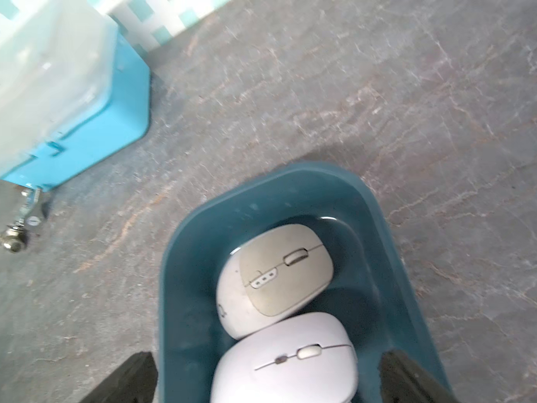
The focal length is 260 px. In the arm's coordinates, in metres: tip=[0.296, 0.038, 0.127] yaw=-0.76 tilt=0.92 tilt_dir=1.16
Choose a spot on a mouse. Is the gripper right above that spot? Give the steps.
Mouse: pixel (278, 269)
Where the gripper would land: (317, 358)
Gap right in the image ≈ -0.027 m
Gap up in the image ≈ 0.054 m
Image right, in the arm's axes = (cos(yaw), sin(yaw)) = (cos(-0.76), sin(-0.76)) = (0.725, -0.689)
Image up, in the arm's axes = (-sin(yaw), cos(yaw)) = (0.689, 0.725)
Move = gap right × image right + gap up × image up = -0.027 × (0.725, -0.689) + 0.054 × (0.689, 0.725) = (0.018, 0.058) m
New position = tip + move = (0.296, 0.038) + (0.018, 0.058) = (0.314, 0.096) m
Length of the move = √(0.018² + 0.058²) = 0.061 m
Lined up (within 0.02 m)? 0.061 ≥ 0.02, so no
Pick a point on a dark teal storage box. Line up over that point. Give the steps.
Dark teal storage box: pixel (317, 195)
Where the gripper would land: (317, 358)
Gap right in the image ≈ 0.005 m
Gap up in the image ≈ 0.105 m
Image right, in the arm's axes = (cos(yaw), sin(yaw)) = (cos(-0.76), sin(-0.76)) = (0.725, -0.689)
Image up, in the arm's axes = (-sin(yaw), cos(yaw)) = (0.689, 0.725)
Move = gap right × image right + gap up × image up = 0.005 × (0.725, -0.689) + 0.105 × (0.689, 0.725) = (0.076, 0.073) m
New position = tip + move = (0.296, 0.038) + (0.076, 0.073) = (0.372, 0.111) m
Length of the move = √(0.076² + 0.073²) = 0.105 m
Lined up to begin with (within 0.02 m)? 0.105 ≥ 0.02, so no
